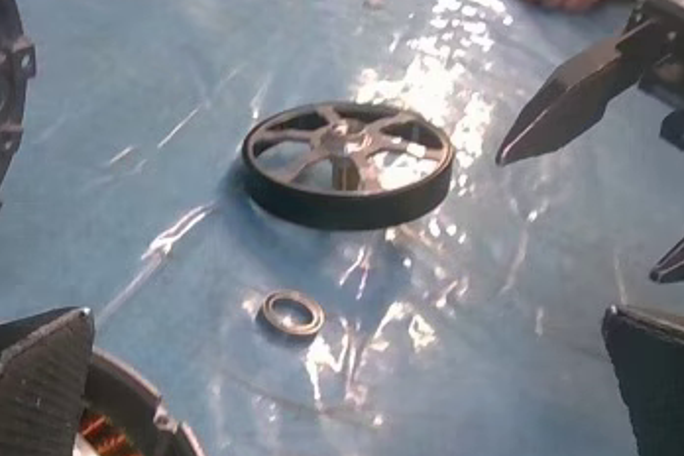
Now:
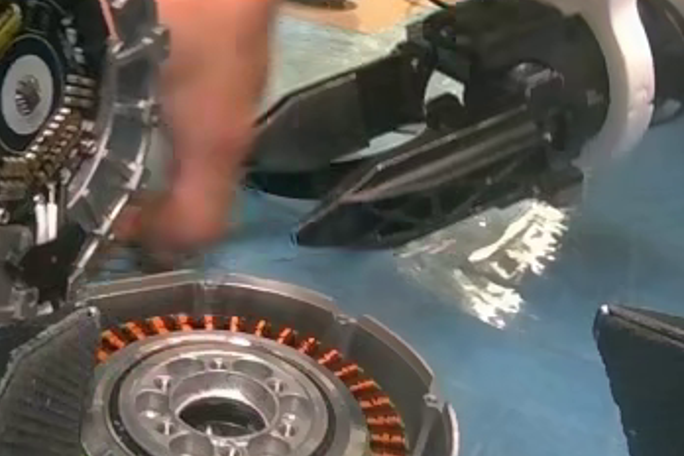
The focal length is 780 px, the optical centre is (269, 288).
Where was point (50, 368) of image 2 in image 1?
on the gripper
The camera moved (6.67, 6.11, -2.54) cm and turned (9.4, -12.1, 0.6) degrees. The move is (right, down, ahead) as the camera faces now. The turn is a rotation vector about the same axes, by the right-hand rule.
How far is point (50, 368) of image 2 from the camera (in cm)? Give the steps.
Same point in image 1: it moves with the camera, so can't triangulate
Estimated depth ≈ 8.5 cm
